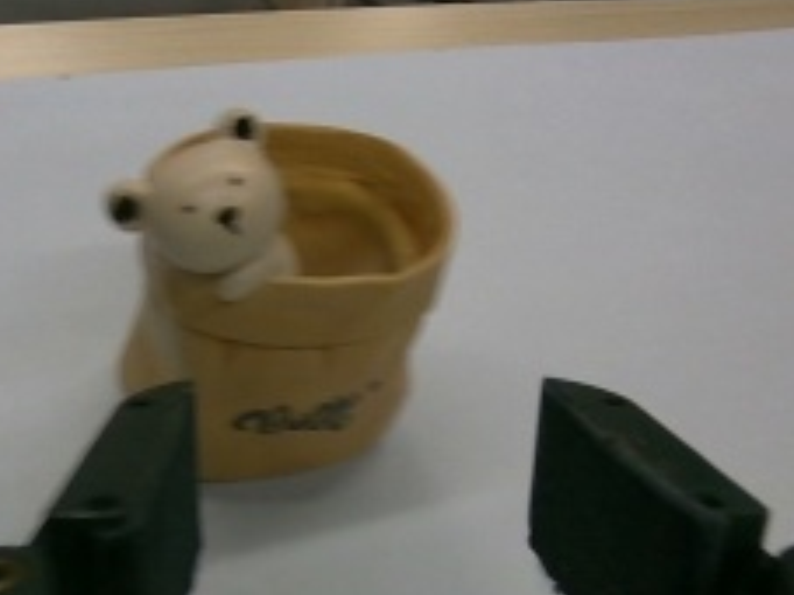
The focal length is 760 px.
Input: Looking at the small white bear, how wide is it?
Output: Around 2.8 cm.
Input: quick check: the tan pen pot or the small white bear closer to cam?
Output: The small white bear.
